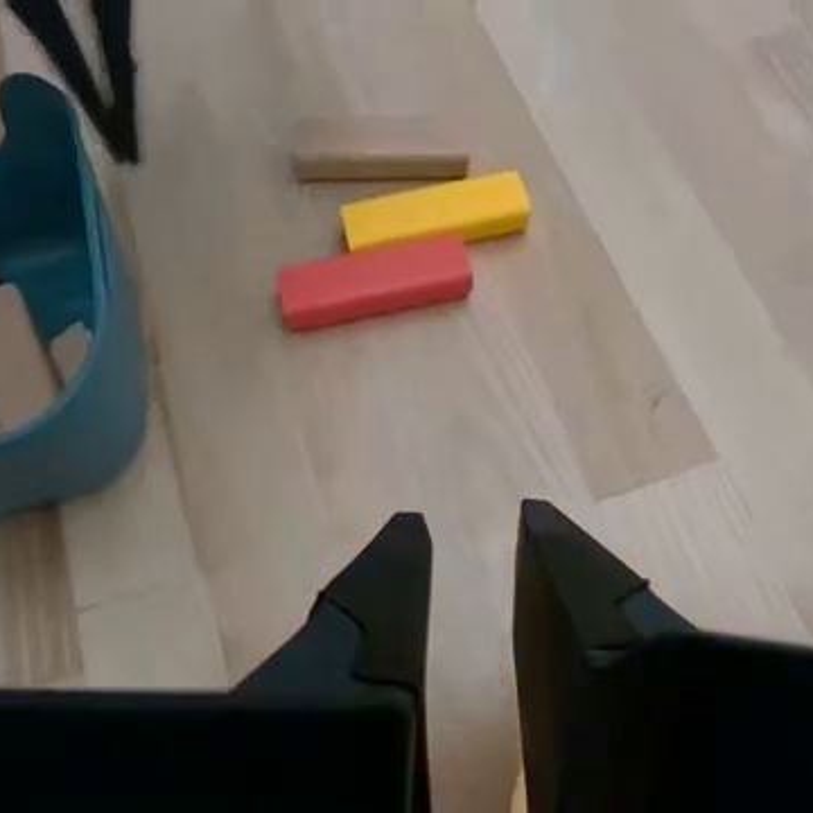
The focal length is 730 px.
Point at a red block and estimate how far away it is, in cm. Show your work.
Location: (412, 274)
Edges: (282, 301), (468, 265)
Size in the image = sqrt((468 - 282)**2 + (301 - 265)**2) = 189 px
Actual size ~ 7.4 cm
Distance = focal length * actual size / size in the image = 730 * 7.4 / 189 = 28.6 cm
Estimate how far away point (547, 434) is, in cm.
26.9
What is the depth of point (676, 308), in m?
0.286
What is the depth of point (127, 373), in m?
0.235
